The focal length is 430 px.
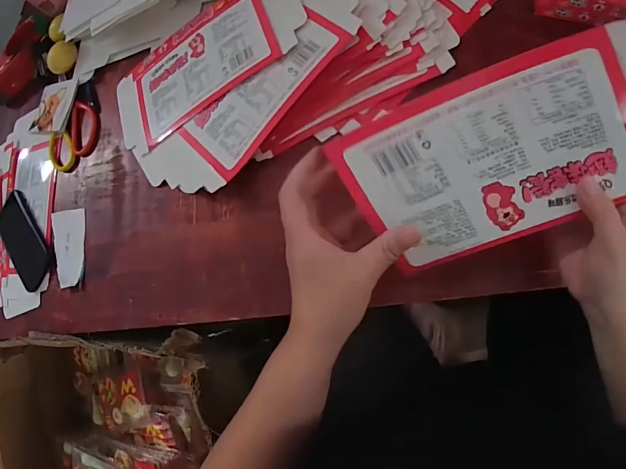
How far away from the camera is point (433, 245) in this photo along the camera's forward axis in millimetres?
308

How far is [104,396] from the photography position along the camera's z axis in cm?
74.9

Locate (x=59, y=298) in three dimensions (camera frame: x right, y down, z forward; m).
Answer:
(-0.371, 0.077, 0.532)

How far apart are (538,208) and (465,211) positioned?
5.2cm

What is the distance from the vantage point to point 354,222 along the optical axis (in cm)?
34.6

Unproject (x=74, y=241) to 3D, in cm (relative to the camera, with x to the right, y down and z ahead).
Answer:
(-33.9, -0.1, 53.4)

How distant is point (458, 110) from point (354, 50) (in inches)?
8.87

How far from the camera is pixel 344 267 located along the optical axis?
0.301m

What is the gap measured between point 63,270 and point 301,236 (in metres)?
0.412

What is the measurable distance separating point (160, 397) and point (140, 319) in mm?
278

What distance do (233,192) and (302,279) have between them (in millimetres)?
205

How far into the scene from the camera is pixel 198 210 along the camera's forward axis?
48.8 centimetres

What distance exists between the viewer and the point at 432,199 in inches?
11.35

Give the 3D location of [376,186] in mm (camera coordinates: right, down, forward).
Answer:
(45, -35, 301)

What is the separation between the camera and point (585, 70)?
0.196 m

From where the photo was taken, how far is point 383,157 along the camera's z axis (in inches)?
11.28

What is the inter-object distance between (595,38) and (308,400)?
0.327m

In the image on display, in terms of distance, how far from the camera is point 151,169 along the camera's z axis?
1.664 ft
